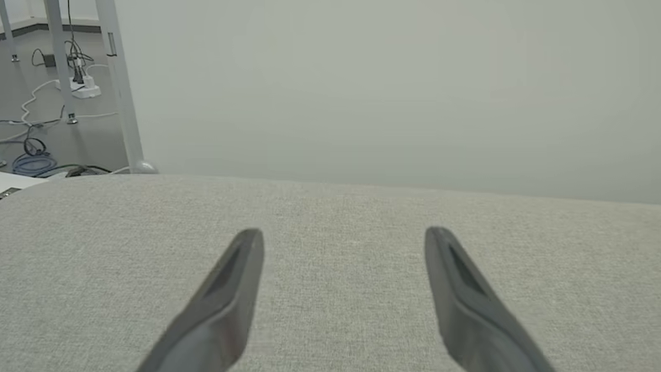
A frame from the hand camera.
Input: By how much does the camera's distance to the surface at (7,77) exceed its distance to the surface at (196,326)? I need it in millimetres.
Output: The surface at (7,77) is 1929 mm farther back.
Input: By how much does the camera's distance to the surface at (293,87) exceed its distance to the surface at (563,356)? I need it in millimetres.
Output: The surface at (293,87) is 386 mm farther back.
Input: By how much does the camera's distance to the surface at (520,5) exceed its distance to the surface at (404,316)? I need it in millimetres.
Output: The surface at (520,5) is 286 mm farther back.
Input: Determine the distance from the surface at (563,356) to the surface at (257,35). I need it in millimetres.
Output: Somewhere around 544 mm.
